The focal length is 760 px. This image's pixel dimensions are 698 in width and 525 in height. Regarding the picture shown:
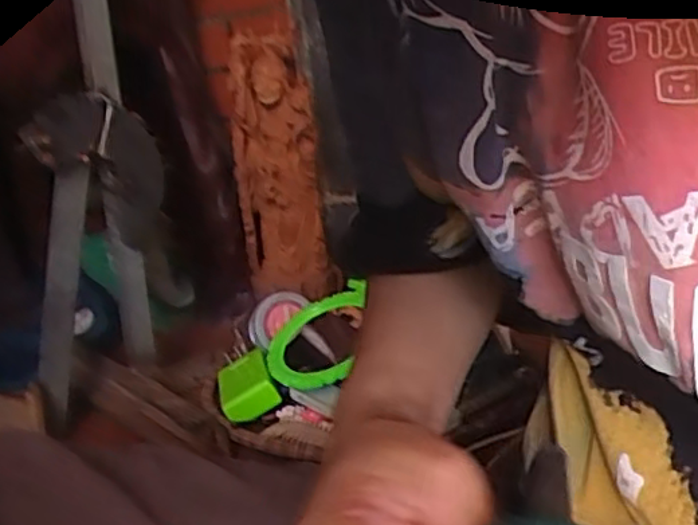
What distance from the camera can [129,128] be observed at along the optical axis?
2.405 ft

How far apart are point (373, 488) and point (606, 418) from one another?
0.110 m

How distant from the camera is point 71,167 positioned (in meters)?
0.705

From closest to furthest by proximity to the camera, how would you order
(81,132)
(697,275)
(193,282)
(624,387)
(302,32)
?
(697,275), (624,387), (81,132), (302,32), (193,282)

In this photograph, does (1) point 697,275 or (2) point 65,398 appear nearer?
(1) point 697,275

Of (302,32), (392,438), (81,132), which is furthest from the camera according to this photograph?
(302,32)

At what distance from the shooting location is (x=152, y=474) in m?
0.364

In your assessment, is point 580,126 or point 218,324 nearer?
point 580,126

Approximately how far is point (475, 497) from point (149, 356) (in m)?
0.636

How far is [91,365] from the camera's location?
0.823 metres

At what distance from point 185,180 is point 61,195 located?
23.7 centimetres

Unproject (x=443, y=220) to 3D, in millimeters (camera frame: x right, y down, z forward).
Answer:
(40, -18, 322)

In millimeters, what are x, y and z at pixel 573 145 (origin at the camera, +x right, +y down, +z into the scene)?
(70, -36, 235)

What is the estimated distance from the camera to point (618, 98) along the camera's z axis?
21.1cm

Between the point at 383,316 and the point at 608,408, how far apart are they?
111mm

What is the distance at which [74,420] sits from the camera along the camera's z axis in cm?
73.5

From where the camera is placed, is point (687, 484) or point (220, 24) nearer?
point (687, 484)

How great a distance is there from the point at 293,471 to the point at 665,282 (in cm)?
21.7

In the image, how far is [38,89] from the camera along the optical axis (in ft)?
2.280

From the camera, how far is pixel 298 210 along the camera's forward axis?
93.4 cm

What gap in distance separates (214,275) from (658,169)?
87.6 centimetres

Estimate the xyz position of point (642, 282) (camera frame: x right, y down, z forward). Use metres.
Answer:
(0.087, 0.006, 0.224)

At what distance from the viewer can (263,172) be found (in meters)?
0.906
